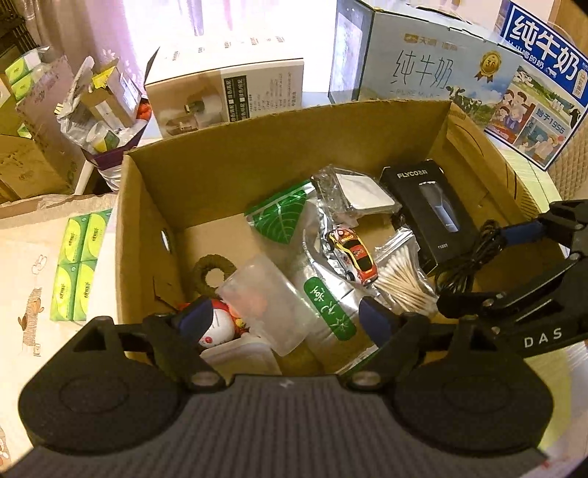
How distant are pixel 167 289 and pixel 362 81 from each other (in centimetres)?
30.5

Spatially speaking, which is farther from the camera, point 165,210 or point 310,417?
point 165,210

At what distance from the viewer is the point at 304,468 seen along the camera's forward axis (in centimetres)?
3.5

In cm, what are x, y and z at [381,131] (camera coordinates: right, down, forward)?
(9.6, -10.4, 25.4)

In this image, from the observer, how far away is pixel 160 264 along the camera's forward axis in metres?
0.208

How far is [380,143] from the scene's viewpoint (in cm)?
26.9

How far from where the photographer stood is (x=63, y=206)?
0.652 meters

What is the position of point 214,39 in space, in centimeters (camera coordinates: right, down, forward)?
(-9.5, -25.5, 28.6)

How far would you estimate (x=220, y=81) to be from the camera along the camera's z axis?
25.7 centimetres

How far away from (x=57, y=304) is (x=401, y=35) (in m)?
0.741

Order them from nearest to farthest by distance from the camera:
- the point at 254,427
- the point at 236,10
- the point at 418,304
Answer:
the point at 254,427
the point at 418,304
the point at 236,10

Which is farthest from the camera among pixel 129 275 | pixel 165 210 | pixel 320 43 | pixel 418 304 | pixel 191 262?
pixel 320 43

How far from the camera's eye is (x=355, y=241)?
25.8 centimetres

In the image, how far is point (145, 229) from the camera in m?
0.191

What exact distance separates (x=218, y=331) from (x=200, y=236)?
0.123m

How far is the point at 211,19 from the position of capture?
2.859 feet

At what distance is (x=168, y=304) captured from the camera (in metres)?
0.196

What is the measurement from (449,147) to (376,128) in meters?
0.101

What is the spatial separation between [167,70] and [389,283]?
331 millimetres

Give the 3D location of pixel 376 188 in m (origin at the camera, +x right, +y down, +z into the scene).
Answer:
(0.096, -0.048, 0.278)

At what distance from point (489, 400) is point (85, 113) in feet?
3.298

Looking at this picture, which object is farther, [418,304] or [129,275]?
[418,304]
